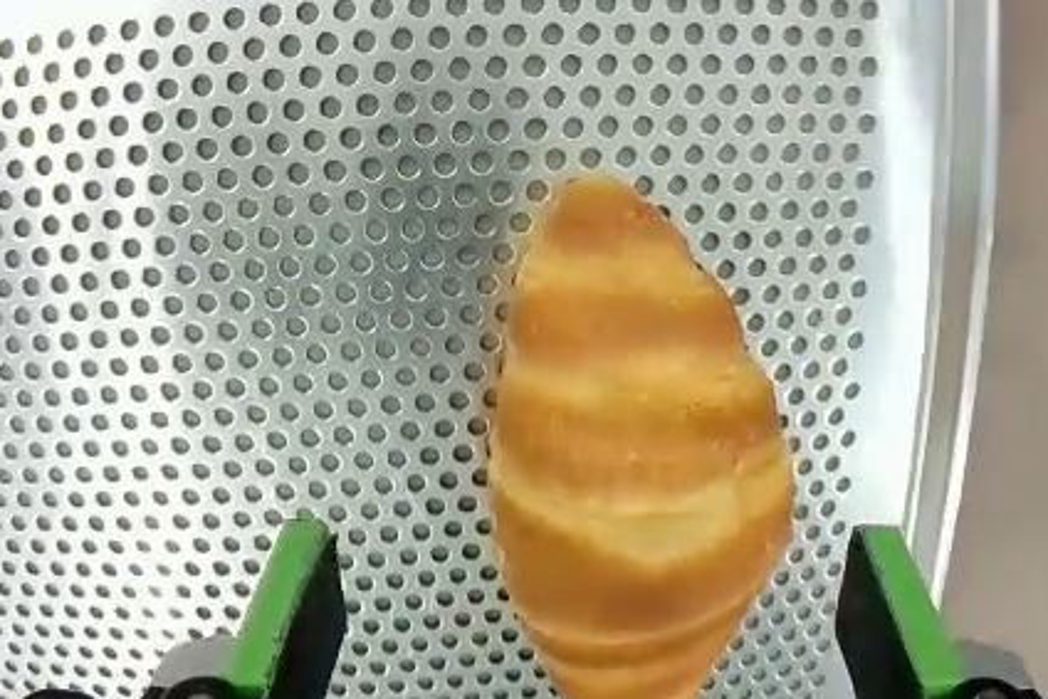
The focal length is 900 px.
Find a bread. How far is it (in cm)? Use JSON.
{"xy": [641, 458], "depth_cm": 17.1}
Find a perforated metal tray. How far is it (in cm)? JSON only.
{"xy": [174, 186], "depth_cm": 18.3}
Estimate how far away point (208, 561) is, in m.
0.208
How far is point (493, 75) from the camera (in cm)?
19.2
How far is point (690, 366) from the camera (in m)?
0.175
